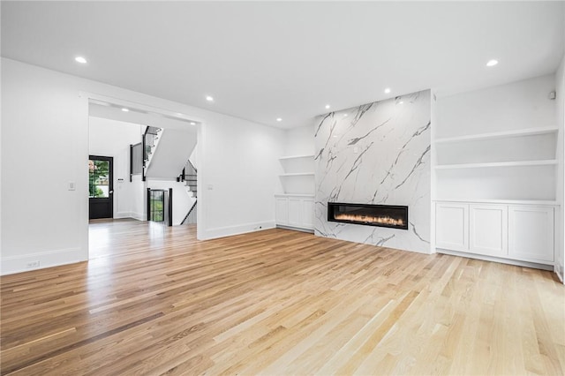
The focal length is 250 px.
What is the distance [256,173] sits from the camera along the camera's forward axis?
659 cm

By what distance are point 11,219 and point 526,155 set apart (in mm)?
7325

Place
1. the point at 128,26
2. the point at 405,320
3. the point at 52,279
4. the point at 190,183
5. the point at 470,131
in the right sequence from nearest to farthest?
the point at 405,320
the point at 128,26
the point at 52,279
the point at 470,131
the point at 190,183

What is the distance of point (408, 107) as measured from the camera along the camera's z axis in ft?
14.8

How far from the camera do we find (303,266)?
3.56 m

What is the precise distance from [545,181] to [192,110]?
614cm

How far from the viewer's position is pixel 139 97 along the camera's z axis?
4.44 metres

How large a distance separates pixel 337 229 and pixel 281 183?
2.41 meters

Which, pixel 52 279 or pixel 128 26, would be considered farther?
pixel 52 279

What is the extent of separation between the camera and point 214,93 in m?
4.48

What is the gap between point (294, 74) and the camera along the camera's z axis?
3.72 metres

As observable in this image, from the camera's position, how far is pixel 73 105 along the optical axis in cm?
378

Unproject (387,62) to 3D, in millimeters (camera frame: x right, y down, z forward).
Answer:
(1377, -1656, 3340)

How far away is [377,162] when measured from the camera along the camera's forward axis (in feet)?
16.0

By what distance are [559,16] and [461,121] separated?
83.2 inches

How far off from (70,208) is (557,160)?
22.4 feet

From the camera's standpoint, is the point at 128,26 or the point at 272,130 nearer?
the point at 128,26

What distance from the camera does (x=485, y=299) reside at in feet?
8.26

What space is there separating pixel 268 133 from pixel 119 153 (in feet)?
21.0

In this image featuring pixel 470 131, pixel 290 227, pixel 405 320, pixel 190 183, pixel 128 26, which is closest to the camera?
pixel 405 320

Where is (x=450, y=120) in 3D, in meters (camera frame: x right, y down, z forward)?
(3.01, -1.21, 4.54)

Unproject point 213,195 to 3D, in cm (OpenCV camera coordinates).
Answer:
(-153, 17, 562)

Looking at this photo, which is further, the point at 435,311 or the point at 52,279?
the point at 52,279
